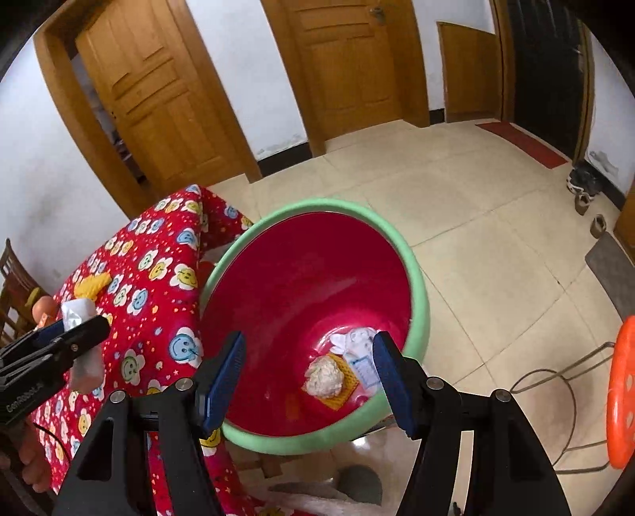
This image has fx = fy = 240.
I want to know how far the bin at pixel (291, 304) is from the camera. Give it in cm. A rough figure will do. Number only.
37

Find the depth of point (258, 95). Give it in cm. A rough figure will do. Number only.
109

What's the straight distance from the bin at pixel (291, 304) over to point (495, 204) in cm? A rough figure will do. Number only.
108

Range to point (286, 219) in cm? A rough figure will do. Number only.
27

